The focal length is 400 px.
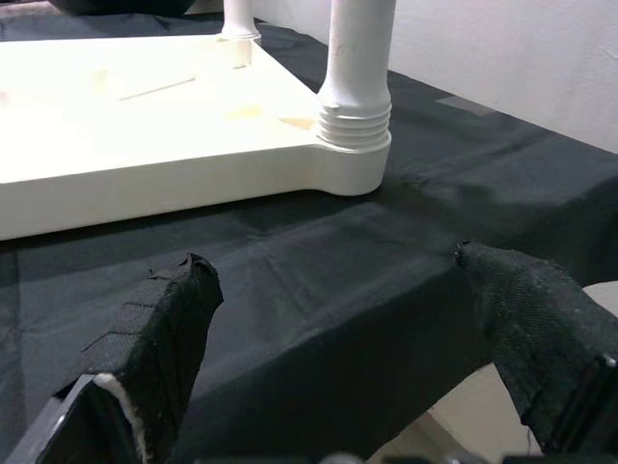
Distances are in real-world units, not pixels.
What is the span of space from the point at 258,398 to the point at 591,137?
45.5cm

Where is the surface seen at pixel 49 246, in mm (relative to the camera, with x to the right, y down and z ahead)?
(-152, 9, 224)

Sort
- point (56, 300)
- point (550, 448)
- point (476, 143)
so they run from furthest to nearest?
point (476, 143) > point (56, 300) > point (550, 448)

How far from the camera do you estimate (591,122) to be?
0.420 metres

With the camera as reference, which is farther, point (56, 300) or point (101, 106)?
point (101, 106)

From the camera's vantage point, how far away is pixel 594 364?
2.37 inches

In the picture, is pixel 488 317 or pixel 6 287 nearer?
pixel 488 317

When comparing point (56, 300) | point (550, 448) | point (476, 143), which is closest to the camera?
point (550, 448)

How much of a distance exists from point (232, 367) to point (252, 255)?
0.073 m

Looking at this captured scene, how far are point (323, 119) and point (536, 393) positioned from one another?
0.217m

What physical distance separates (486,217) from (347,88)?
0.131 m

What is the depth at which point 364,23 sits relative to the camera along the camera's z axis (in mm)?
228

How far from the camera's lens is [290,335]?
187 mm

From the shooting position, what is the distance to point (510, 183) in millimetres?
312

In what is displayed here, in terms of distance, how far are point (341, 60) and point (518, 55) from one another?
342 millimetres

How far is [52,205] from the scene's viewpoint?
0.721 ft

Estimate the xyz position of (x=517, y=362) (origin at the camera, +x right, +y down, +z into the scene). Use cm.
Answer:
(4.3, 2.7, 7.9)

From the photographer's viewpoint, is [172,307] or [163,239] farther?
[163,239]

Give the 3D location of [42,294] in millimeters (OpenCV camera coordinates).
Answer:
(-136, 32, 196)

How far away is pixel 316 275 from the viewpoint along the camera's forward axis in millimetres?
219

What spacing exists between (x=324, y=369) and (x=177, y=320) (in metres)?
0.129

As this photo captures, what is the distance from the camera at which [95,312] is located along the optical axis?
7.44 inches

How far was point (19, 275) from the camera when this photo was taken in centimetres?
20.6
